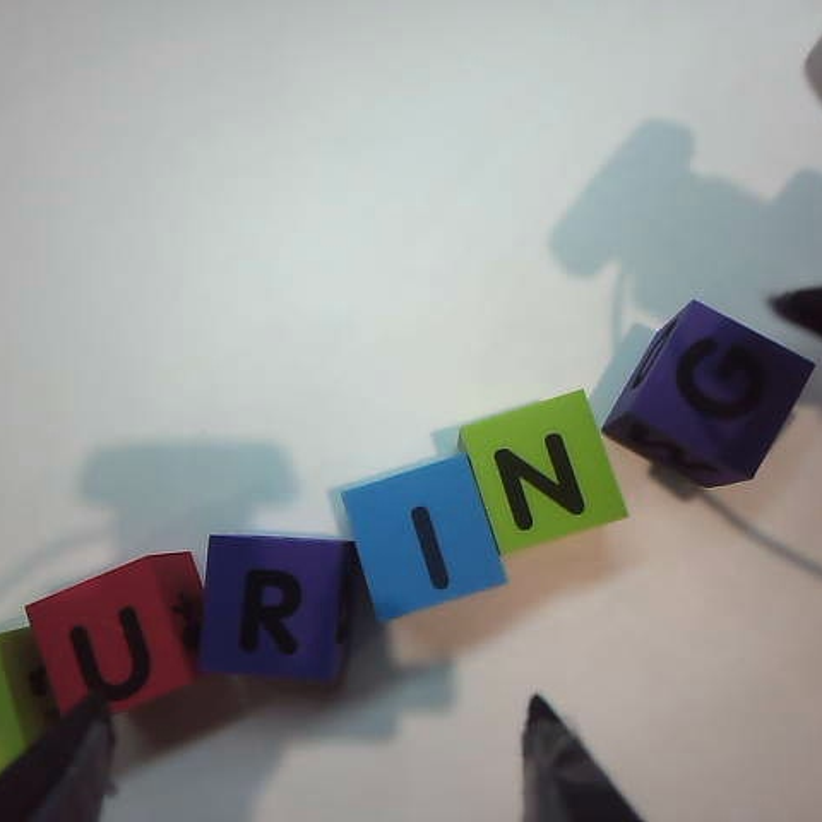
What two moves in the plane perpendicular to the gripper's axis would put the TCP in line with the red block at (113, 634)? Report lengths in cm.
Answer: left: 8.7 centimeters, then down: 11.8 centimeters
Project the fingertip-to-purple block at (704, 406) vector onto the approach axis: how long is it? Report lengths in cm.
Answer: 18.7 centimeters
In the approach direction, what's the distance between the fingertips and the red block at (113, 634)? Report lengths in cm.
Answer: 13.3 centimeters
